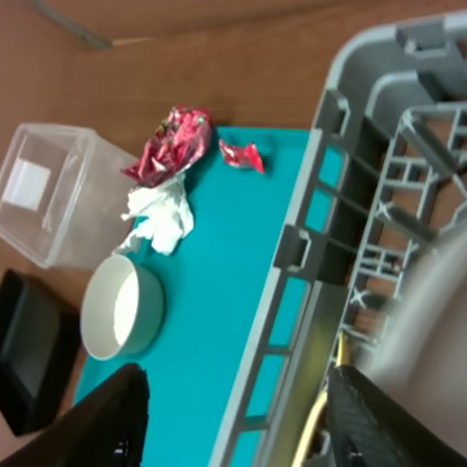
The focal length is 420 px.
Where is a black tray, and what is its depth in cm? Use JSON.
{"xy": [30, 343], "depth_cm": 70.4}
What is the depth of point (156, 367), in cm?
47.3
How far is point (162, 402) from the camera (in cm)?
45.0
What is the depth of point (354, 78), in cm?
28.4
